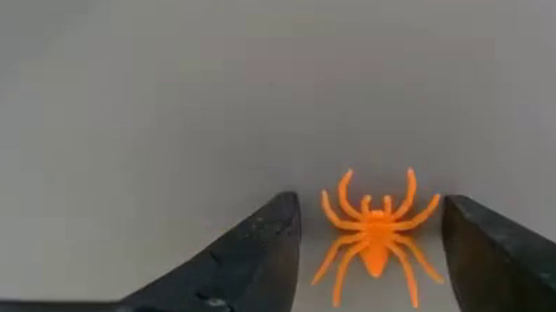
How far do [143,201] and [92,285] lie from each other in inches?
1.08

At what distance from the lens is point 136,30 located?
11.0 cm

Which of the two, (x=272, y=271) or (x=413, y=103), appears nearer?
(x=272, y=271)

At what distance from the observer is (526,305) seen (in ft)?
0.213

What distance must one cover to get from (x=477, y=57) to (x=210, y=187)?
71 mm

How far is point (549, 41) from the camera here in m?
0.098

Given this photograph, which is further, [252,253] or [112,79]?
[112,79]

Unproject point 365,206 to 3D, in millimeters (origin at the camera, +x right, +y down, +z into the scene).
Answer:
(22, 12, 112)

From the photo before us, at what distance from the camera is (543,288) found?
0.197 feet

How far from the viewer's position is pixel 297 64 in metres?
0.107

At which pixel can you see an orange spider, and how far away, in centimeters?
(374, 239), 11.3 centimeters

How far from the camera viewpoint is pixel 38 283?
0.126 metres

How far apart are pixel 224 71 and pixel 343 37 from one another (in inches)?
1.14

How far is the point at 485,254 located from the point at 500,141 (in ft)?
0.122

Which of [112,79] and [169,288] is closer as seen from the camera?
[169,288]

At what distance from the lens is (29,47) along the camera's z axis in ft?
0.374

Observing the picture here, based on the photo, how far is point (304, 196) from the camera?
11.3cm

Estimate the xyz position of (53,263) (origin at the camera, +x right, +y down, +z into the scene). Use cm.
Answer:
(-5.8, 2.8, 12.5)
